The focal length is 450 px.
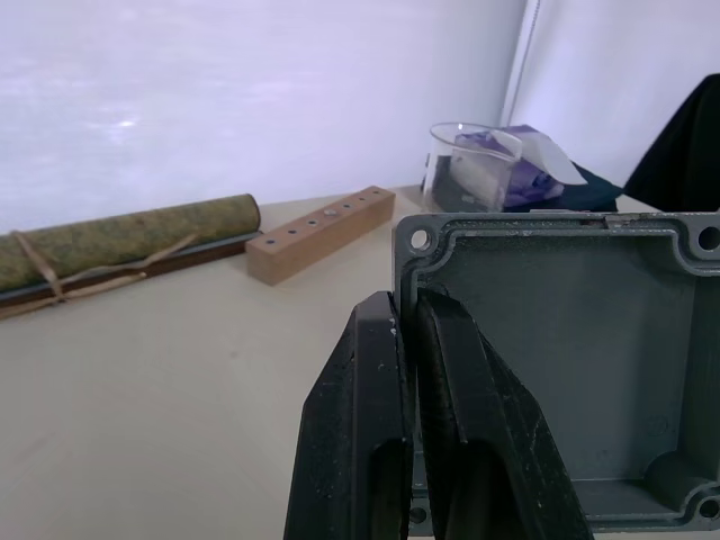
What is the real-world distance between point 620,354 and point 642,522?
1.48 inches

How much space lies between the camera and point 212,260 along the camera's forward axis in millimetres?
425

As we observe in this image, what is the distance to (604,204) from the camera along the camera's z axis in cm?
54.9

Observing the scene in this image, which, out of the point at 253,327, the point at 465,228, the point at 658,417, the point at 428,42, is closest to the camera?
the point at 465,228

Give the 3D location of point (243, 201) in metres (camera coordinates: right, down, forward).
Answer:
(-0.120, -0.067, 0.455)

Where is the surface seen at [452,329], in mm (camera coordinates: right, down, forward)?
(15, 10, 73)

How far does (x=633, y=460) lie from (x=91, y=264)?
1.305 feet

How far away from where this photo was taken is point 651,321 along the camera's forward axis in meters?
0.11

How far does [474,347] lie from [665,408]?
7.3cm

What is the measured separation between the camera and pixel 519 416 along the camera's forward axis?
2.40 inches

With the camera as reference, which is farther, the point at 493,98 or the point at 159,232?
the point at 493,98

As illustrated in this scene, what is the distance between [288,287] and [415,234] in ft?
1.05

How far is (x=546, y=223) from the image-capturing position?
0.09m

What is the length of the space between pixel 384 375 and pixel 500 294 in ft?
0.16

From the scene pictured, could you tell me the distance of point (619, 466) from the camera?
0.11m

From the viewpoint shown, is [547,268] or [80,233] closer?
[547,268]

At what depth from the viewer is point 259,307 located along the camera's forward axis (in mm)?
367

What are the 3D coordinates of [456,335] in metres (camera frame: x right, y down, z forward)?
(0.015, 0.011, 0.072)

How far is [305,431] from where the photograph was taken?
0.201 feet

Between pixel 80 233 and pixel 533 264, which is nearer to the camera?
pixel 533 264

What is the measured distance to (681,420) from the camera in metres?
0.11

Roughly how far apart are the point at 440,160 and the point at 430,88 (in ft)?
1.55

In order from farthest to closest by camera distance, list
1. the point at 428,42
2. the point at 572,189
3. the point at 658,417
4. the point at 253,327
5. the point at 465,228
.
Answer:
the point at 428,42, the point at 572,189, the point at 253,327, the point at 658,417, the point at 465,228
